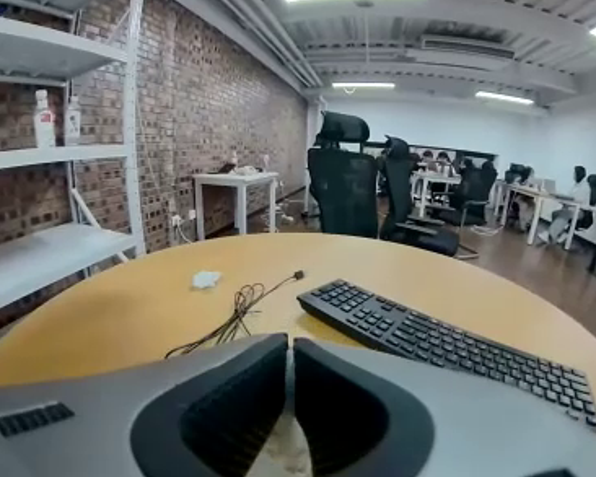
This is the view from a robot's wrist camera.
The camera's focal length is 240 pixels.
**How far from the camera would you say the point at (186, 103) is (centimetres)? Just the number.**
191

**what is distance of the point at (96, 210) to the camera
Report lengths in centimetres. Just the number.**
137

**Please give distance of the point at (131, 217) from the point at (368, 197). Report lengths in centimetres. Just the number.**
122

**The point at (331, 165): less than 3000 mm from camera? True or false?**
True.

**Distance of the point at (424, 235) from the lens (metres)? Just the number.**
1.44

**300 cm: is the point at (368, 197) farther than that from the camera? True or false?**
False.

